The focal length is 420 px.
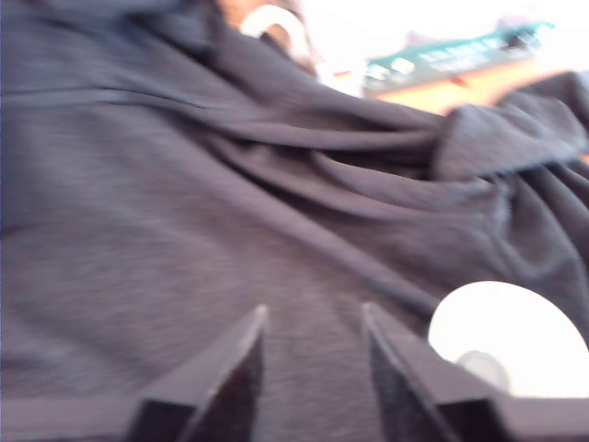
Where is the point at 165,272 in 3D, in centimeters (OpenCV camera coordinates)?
(-10.9, 4.3, 34.4)

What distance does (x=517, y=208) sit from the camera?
35.5cm

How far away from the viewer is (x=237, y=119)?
0.402 metres

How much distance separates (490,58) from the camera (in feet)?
1.578

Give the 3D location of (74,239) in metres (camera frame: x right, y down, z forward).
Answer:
(-0.185, 0.017, 0.346)

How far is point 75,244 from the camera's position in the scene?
1.133 ft

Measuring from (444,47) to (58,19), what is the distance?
0.386 m

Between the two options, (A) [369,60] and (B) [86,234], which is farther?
(A) [369,60]

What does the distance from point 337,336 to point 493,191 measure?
17.5cm

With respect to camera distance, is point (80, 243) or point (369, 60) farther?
point (369, 60)

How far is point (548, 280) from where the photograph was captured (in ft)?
1.071

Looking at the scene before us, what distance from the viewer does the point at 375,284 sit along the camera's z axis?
13.21 inches

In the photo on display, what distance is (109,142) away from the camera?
370 mm

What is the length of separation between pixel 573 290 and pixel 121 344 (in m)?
0.346

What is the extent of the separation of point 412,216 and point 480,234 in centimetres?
5.4

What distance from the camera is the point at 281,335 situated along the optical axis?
325 millimetres

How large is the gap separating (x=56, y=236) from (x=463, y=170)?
1.119ft

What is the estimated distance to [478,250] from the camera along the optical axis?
33.4 centimetres

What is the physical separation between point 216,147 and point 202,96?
5.3cm

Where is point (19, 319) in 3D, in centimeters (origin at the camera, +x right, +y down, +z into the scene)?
(-21.3, 7.7, 32.0)
